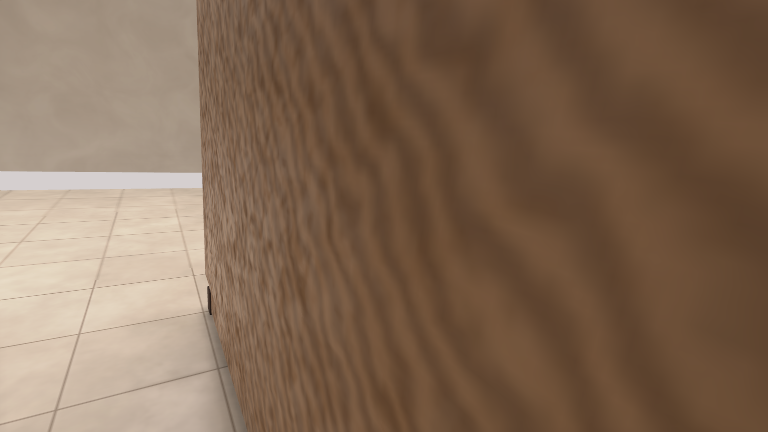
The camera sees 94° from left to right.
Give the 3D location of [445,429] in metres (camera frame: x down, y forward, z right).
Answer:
(0.103, 0.174, 0.030)

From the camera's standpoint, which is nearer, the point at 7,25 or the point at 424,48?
the point at 424,48

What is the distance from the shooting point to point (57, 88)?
3.06m

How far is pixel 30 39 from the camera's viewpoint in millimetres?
2907

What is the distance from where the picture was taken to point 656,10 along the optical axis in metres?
0.09

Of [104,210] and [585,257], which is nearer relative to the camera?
[585,257]

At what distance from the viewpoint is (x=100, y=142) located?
10.826ft

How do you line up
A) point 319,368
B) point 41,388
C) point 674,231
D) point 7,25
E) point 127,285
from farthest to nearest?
point 7,25 → point 127,285 → point 41,388 → point 319,368 → point 674,231

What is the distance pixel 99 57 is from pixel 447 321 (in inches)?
163.55

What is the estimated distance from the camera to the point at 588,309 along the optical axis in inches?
4.43

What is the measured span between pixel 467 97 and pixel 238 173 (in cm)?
49.0

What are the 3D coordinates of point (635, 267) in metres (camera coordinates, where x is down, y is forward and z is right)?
(0.014, 0.101, 0.070)

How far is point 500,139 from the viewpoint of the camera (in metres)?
0.14

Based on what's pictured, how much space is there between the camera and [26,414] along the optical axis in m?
0.74

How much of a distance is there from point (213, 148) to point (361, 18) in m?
0.66

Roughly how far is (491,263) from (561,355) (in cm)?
4.0

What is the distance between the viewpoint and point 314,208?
302 mm

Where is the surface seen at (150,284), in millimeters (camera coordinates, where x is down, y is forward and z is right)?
(250, 1320, -852)

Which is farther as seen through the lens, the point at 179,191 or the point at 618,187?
the point at 179,191

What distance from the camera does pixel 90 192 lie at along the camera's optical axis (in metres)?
2.57

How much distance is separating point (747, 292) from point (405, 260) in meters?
0.13

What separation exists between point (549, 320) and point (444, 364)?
66mm

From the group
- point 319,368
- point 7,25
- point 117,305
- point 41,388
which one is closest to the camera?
point 319,368
